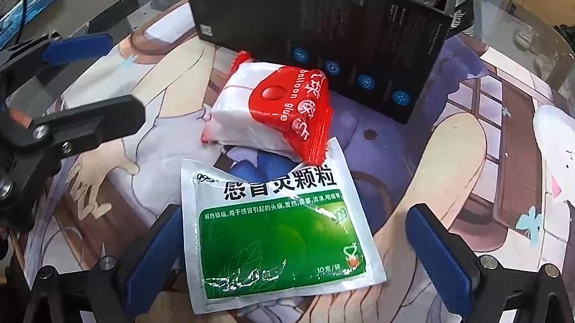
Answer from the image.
Looking from the red-and-white pack in the image, is the green sachet up or down?

down

Check this for me: is the red-and-white pack wider than 94 millimeters?

nope

